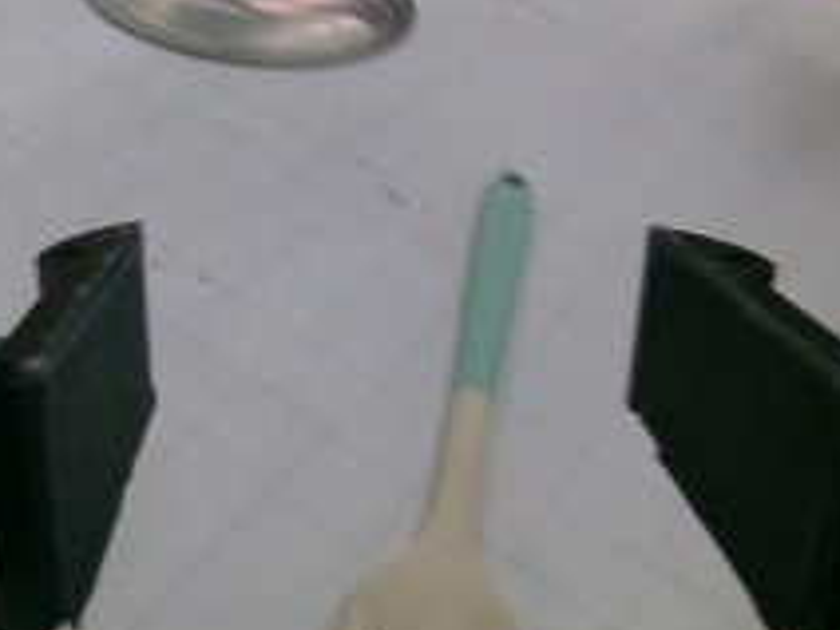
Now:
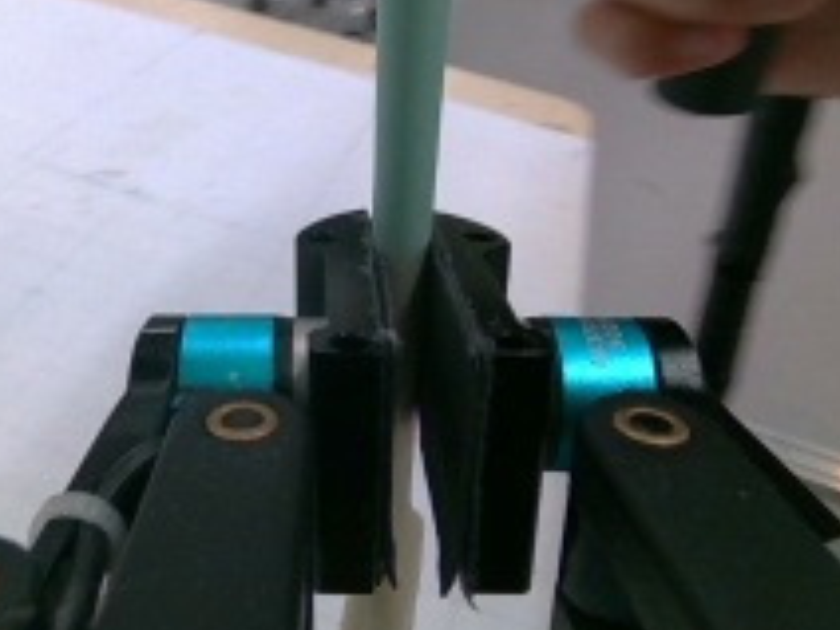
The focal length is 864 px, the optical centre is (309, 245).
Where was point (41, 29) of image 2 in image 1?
out of view
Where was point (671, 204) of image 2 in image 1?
out of view
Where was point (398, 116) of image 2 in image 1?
moved
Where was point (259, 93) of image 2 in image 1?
out of view
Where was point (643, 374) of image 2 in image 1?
on the gripper
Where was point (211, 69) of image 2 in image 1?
out of view
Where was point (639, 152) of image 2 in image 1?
out of view
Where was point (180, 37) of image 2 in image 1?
out of view
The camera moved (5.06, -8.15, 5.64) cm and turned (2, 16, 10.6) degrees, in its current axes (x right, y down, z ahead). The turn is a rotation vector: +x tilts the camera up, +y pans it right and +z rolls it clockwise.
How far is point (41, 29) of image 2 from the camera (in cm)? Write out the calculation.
In image 1: out of view, so can't triangulate
Estimated depth ≈ 50.0 cm
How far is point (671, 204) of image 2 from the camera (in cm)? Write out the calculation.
In image 1: out of view, so can't triangulate
Estimated depth ≈ 181.2 cm
